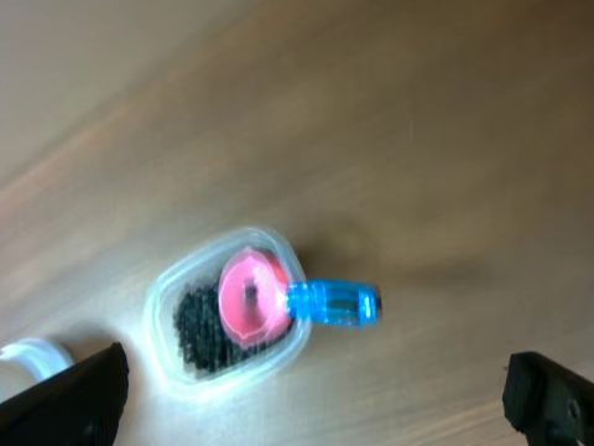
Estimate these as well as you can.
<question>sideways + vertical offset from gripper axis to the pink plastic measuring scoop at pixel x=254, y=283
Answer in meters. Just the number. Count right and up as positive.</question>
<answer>(-0.063, -0.128)</answer>
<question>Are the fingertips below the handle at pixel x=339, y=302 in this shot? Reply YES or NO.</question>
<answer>YES.</answer>
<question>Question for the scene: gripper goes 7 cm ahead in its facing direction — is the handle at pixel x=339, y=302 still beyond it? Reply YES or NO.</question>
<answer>YES.</answer>
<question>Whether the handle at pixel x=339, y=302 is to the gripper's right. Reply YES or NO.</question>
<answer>YES.</answer>
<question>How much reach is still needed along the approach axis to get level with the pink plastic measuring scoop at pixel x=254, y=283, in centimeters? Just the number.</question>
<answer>23.3</answer>
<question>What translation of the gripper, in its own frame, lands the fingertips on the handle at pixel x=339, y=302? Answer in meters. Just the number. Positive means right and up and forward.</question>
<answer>(0.012, -0.113, 0.183)</answer>
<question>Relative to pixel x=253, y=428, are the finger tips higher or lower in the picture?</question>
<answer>Higher.</answer>
